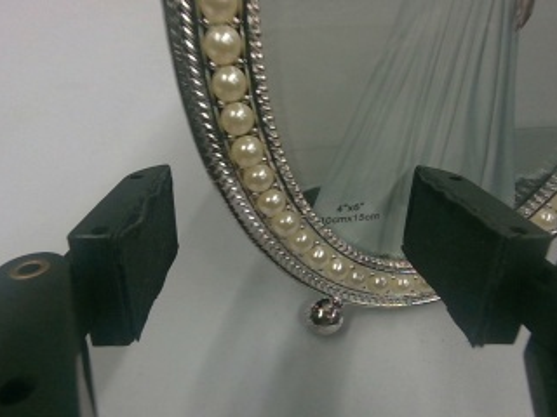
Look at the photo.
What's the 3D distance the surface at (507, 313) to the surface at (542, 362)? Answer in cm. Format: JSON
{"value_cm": 1}
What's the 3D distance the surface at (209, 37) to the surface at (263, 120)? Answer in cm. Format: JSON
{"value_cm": 2}
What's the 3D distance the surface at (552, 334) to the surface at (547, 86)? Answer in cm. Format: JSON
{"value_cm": 9}
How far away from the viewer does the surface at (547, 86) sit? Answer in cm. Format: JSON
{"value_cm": 12}
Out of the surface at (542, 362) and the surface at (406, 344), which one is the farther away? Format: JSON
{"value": "surface at (406, 344)"}
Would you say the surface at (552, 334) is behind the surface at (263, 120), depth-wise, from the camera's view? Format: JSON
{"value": false}
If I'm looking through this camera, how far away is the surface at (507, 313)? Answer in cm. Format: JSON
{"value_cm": 7}
